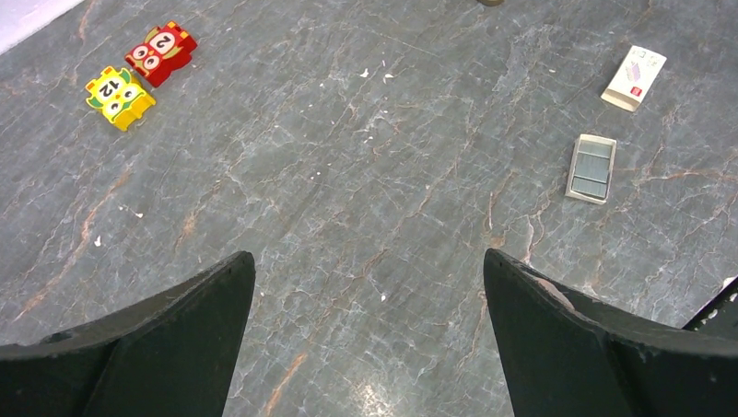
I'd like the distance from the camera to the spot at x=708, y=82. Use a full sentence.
Looking through the camera, the spot at x=708, y=82 is about 35.3 centimetres away.
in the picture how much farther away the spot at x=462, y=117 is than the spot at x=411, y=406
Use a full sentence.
In this image, the spot at x=462, y=117 is behind the spot at x=411, y=406 by roughly 7.4 centimetres.
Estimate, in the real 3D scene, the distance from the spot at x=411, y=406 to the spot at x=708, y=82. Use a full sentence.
Between the spot at x=411, y=406 and the spot at x=708, y=82, the distance is 38.4 centimetres.
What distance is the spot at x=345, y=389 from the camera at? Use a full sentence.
The distance from the camera to the spot at x=345, y=389 is 31.4 centimetres.
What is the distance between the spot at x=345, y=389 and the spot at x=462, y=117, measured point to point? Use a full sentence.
distance from the spot at x=345, y=389 to the spot at x=462, y=117 is roughly 26.2 centimetres
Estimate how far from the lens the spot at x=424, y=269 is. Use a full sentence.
The spot at x=424, y=269 sits 33.6 centimetres from the camera.
